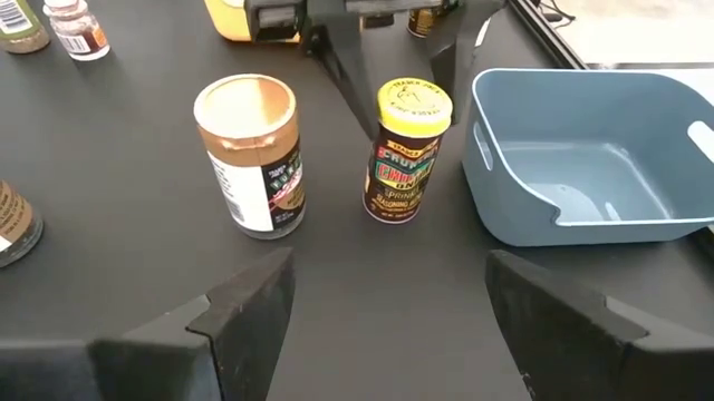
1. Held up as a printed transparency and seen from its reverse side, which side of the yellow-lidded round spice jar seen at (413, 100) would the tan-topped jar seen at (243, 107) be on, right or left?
Right
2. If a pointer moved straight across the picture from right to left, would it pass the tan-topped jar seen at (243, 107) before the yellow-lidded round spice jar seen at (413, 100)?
No
